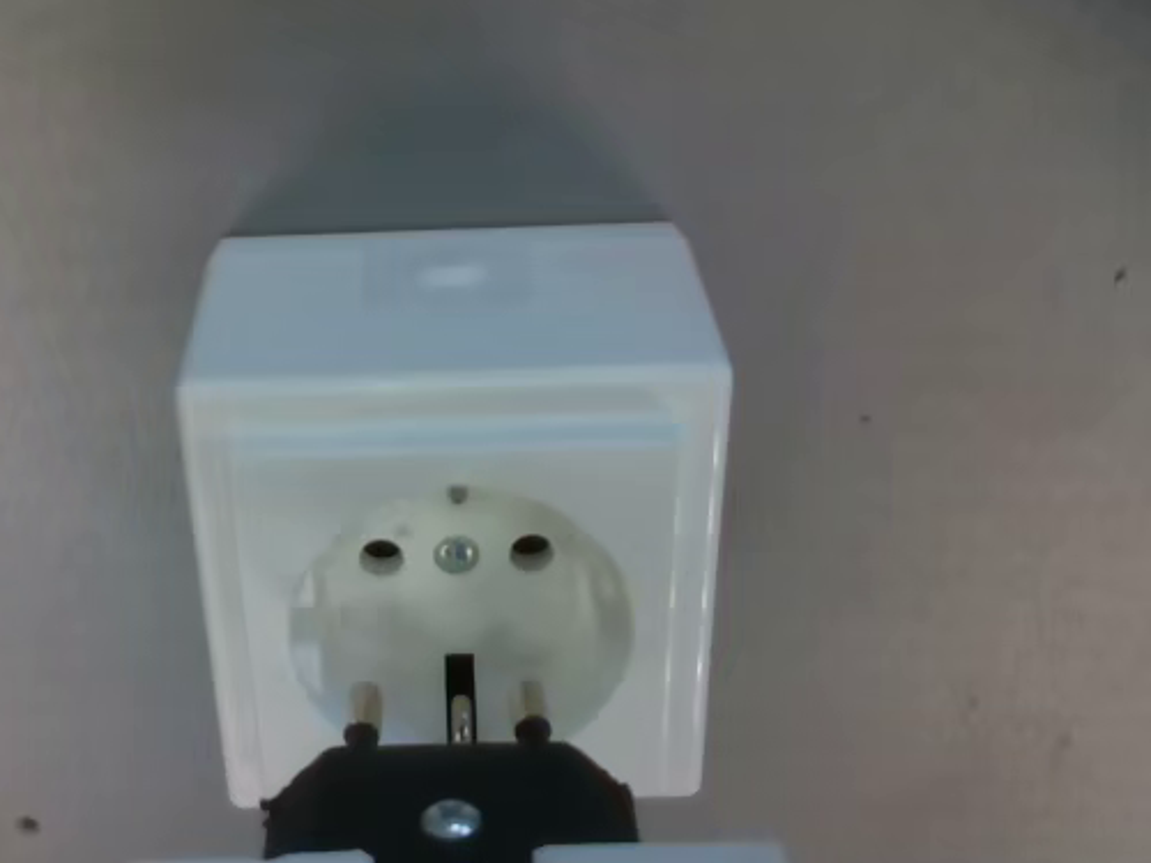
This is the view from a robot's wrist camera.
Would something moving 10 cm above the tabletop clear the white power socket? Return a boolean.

True

